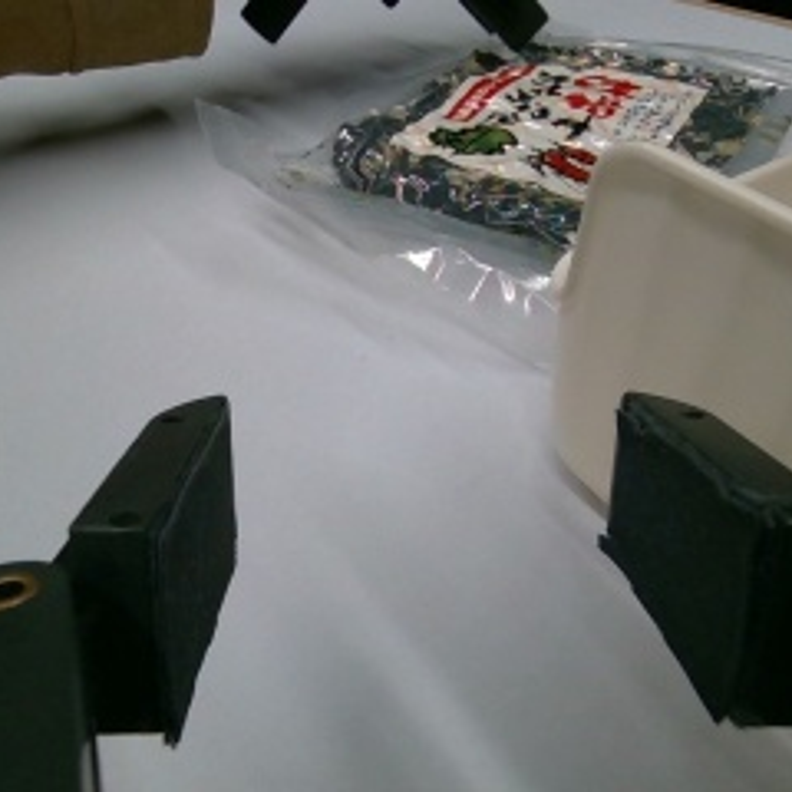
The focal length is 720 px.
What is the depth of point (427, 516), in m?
0.179
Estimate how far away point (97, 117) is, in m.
0.384
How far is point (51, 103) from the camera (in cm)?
40.5
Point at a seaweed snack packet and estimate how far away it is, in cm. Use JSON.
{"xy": [483, 153], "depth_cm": 28.7}
